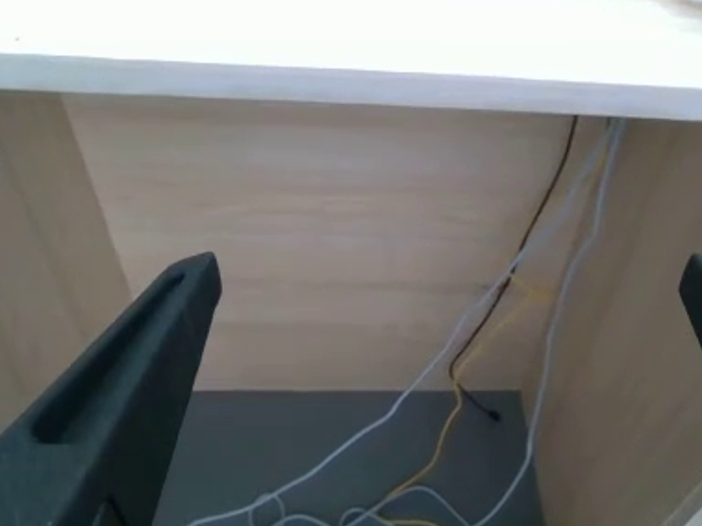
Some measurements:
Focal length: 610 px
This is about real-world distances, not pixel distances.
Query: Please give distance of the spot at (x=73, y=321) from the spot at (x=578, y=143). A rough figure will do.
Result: The Euclidean distance from the spot at (x=73, y=321) to the spot at (x=578, y=143) measures 72 centimetres.
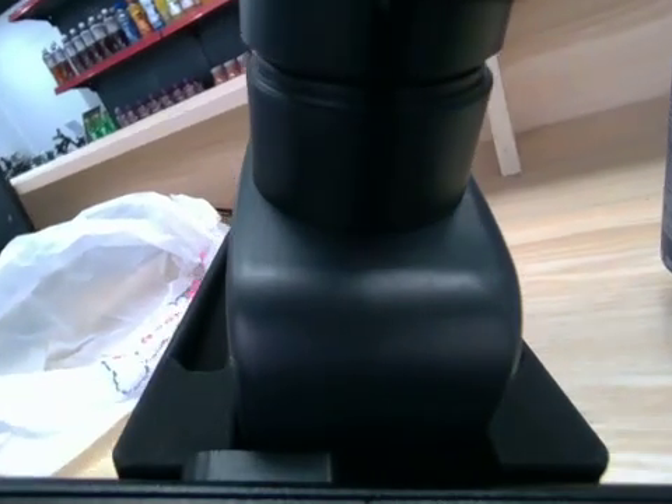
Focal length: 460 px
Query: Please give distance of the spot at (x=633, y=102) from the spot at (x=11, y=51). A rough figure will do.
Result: The Euclidean distance from the spot at (x=633, y=102) to the spot at (x=11, y=51) measures 496 centimetres.
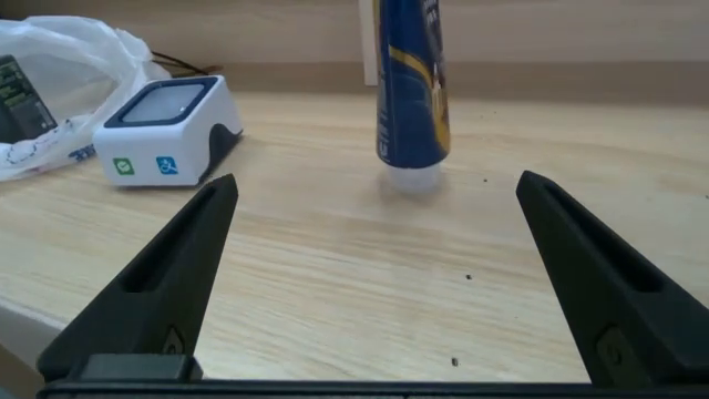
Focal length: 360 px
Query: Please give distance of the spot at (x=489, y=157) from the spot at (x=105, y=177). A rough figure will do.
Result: The Euclidean distance from the spot at (x=489, y=157) to the spot at (x=105, y=177) measures 37 centimetres.
